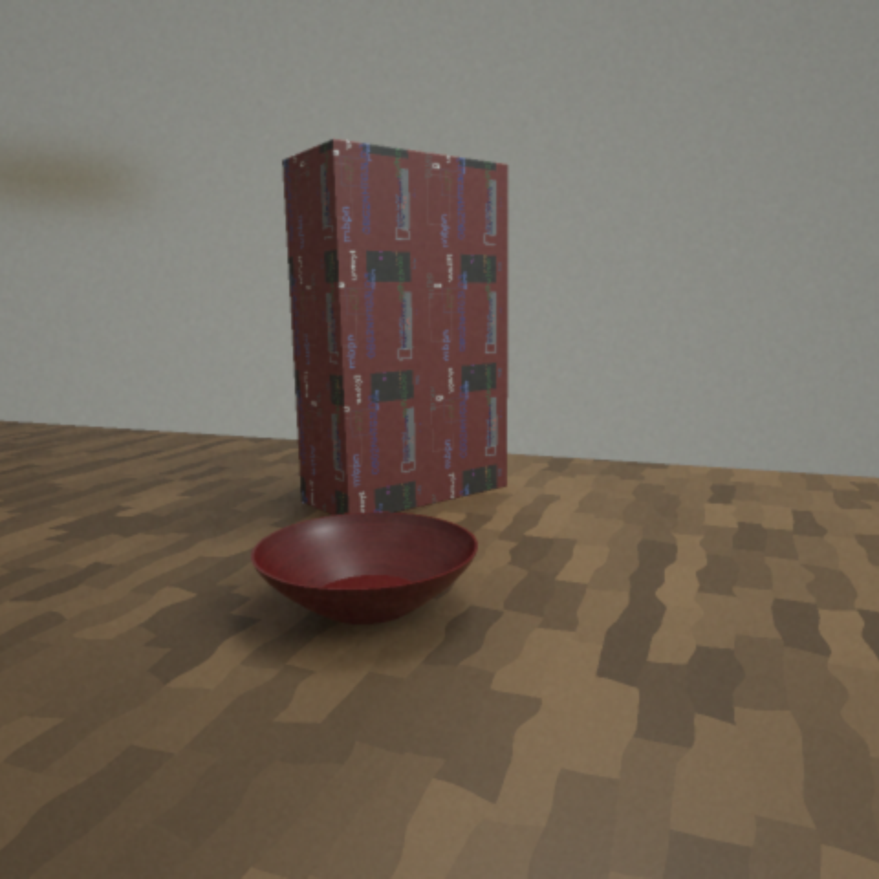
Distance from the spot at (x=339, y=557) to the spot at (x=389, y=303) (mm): 149
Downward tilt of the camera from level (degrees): 11
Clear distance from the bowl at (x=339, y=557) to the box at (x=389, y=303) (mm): 62
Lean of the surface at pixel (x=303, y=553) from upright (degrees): 45
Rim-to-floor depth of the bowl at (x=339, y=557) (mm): 22
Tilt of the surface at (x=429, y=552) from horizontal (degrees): 43
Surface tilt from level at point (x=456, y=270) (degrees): 90
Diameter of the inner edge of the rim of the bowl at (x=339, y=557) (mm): 87
